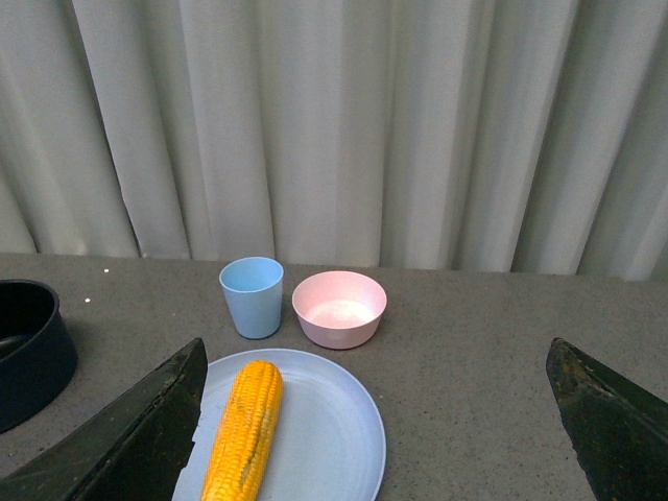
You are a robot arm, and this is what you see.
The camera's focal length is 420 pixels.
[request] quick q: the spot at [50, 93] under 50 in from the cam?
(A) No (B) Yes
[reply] (B)
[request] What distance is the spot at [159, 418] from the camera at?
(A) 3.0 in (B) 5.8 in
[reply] (A)
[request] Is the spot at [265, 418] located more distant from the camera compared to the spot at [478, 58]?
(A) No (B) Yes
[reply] (A)
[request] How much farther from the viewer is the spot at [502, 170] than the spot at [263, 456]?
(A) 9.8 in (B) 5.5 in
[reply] (A)
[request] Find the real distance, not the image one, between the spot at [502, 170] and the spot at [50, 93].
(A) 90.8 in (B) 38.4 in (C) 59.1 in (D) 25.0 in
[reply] (D)
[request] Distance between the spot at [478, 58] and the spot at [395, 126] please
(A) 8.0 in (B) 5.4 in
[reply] (B)
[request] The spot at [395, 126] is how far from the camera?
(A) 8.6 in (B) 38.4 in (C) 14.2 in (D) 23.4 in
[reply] (D)
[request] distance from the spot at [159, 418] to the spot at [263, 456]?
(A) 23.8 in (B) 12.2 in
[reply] (B)
